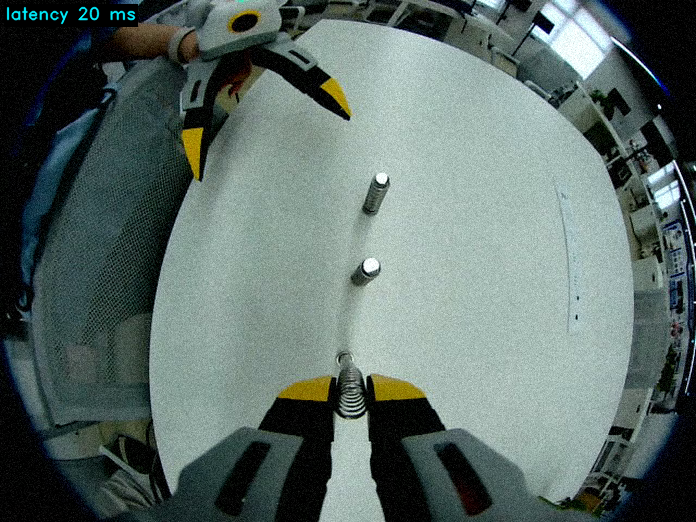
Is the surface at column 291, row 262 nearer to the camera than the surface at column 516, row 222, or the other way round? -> the surface at column 291, row 262
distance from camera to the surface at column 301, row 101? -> 26.2cm
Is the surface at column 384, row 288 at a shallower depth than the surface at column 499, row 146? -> yes
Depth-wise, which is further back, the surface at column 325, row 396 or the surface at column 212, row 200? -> the surface at column 212, row 200
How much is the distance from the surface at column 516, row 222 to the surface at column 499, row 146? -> 14.7cm
